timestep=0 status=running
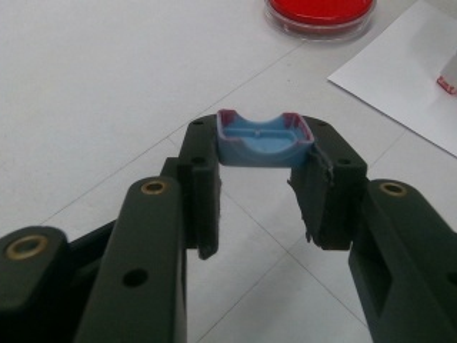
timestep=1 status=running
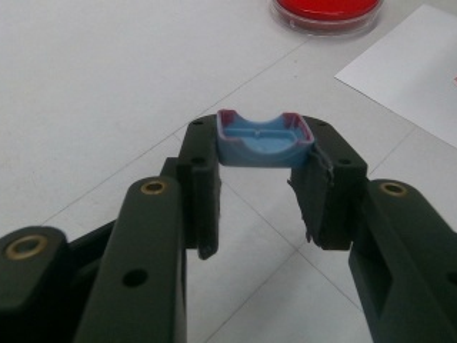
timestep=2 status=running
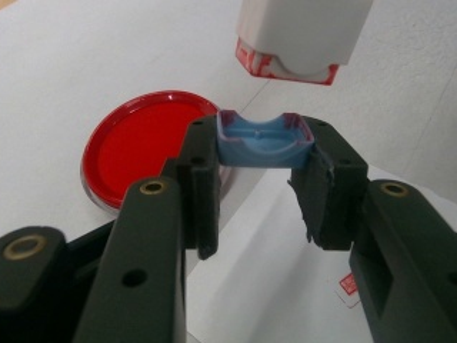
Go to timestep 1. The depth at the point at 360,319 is 119 millimetres.
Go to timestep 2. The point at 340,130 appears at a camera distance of 164 millimetres.
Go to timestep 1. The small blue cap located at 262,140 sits 79 millimetres from the camera.
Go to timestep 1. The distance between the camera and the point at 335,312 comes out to 122 millimetres.
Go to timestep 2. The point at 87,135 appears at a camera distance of 193 millimetres.
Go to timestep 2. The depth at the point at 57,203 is 167 millimetres.
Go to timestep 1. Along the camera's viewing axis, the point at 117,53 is 219 millimetres out.
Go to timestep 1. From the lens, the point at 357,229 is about 65 millimetres away.
